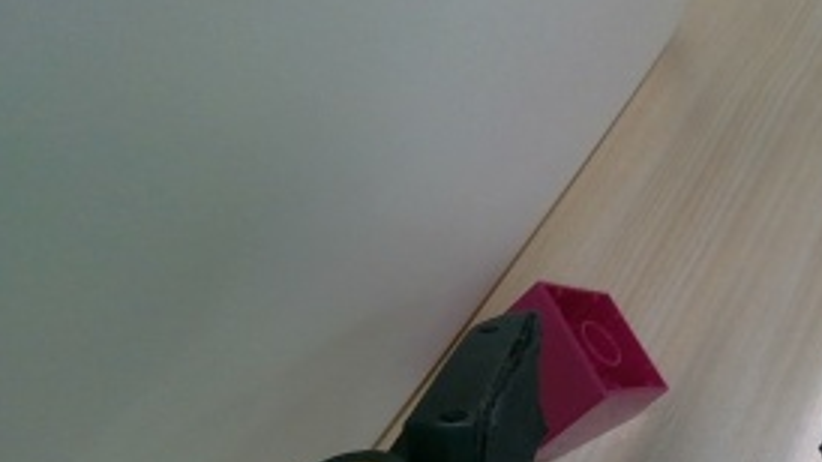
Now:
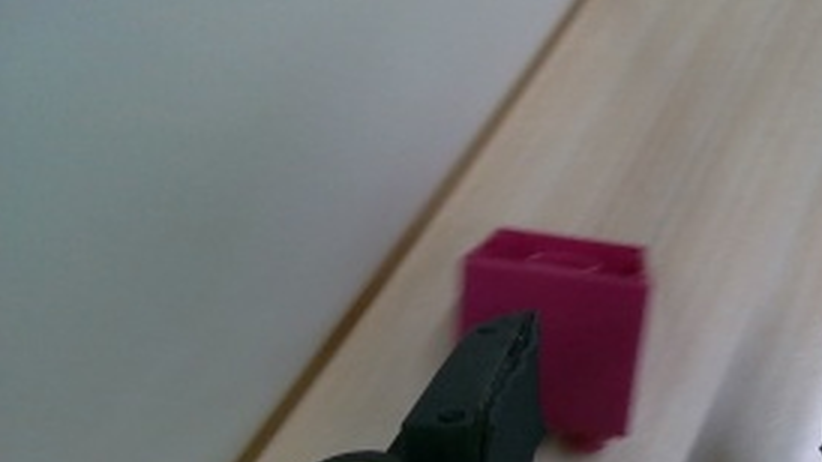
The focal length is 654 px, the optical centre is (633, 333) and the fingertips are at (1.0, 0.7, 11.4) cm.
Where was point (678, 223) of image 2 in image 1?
[719, 245]
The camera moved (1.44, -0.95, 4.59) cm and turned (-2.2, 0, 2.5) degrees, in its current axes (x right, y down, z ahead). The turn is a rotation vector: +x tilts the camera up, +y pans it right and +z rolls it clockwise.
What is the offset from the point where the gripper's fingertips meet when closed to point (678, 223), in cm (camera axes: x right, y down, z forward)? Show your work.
In image 1: (719, 245)
Lens distortion: small
With the camera's turn undone = (719, 245) rotated by (2.2, 0, -2.5) degrees = (715, 216)
Disparity in x = 715 - 678 = 37 px
Pixels from centre = 715 - 633 = 82 px
Depth = (focal length * move right - pixels from centre * move ahead) / disparity = (654 * 1.44 - 82 * 4.59) / 37 = (941.76 - 376.38) / 37 = 565.38 / 37 = 15.3 cm
Right of the camera = (x - centre x) * depth / focal length = (678 - 633) * 15.3 / 654 = 1.1 cm
Down from the camera = (y - centre y) * depth / focal length = (223 - 333) * 15.3 / 654 = -2.6 cm
Offset = (right, down, depth) - fingertips = (1.1, -2.6, 15.3) - (1.0, 0.7, 11.4) = (0.1, -3.3, 3.9) cm
Would the fingertips close on that exact spot? no
